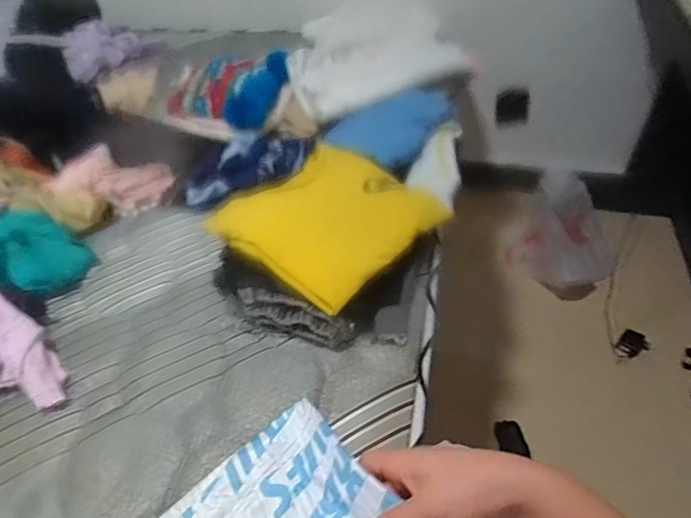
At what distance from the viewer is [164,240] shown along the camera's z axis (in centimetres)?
74.5

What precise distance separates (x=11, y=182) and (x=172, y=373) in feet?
1.587

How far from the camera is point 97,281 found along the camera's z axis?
2.261 ft

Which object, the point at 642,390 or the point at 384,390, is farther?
the point at 642,390

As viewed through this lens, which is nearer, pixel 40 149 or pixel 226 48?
pixel 40 149

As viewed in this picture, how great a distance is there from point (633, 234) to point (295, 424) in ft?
3.760

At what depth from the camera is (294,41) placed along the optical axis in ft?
4.259

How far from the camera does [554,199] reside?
4.623 feet

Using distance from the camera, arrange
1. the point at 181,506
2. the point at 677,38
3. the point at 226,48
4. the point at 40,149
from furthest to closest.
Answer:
the point at 226,48 → the point at 677,38 → the point at 40,149 → the point at 181,506

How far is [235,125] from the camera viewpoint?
0.894 meters

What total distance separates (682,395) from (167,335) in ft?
3.404

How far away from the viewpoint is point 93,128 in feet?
3.065

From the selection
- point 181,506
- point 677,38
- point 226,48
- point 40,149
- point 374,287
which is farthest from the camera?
point 226,48

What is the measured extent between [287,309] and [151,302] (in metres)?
0.205

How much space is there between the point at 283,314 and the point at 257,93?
527 mm

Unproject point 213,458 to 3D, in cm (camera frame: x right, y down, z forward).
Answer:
(-13.4, 20.2, 50.1)

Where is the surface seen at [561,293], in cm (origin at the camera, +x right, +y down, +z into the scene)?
(52.6, 8.6, 129.3)

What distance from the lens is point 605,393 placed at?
1118 mm

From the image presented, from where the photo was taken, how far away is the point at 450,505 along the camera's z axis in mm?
392

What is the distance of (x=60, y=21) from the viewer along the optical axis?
1.279m

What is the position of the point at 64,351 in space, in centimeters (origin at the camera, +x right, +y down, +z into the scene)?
(-34.8, 11.4, 59.8)

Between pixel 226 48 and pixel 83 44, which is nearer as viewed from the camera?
pixel 83 44

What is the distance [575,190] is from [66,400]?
125.5 cm
